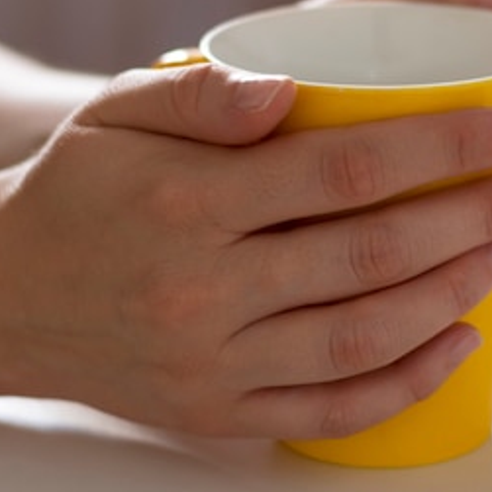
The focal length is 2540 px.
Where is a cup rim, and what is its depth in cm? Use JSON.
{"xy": [383, 6], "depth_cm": 65.5}
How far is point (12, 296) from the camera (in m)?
0.612
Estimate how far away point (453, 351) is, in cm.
60.6
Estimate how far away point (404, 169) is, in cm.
58.6
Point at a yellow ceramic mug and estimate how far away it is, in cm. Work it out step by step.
Pixel: (389, 87)
Endpoints: (381, 4), (455, 455)
Span in the image = √((455 - 381)² + (455 - 4)²) = 457 px
Real span ≈ 11.5 cm
Depth = focal length × real span / span in the image = 2540 × 11.5 / 457 = 63.9 cm
